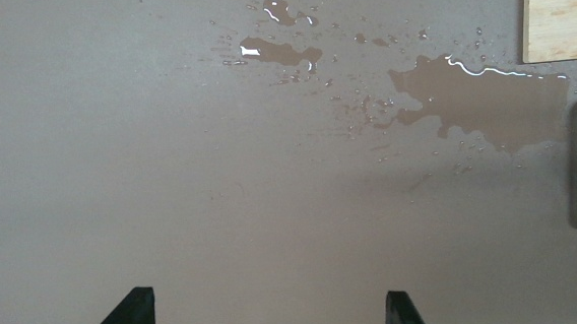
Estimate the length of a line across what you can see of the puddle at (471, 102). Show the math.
Real span ≈ 25.6 cm
Opposite edges: (396, 89), (563, 119)
Span in the image = √((563 − 396)² + (119 − 89)²) = 170 px
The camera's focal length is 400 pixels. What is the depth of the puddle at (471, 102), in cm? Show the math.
Depth = focal length × real span / span in the image = 400 × 25.6 / 170 = 60.2 cm
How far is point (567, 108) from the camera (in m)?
0.582
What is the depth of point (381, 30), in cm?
56.7
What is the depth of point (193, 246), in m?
0.643
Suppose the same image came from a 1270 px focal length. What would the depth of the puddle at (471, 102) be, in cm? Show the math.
Depth = focal length × real span / span in the image = 1270 × 25.6 / 170 = 191.2 cm
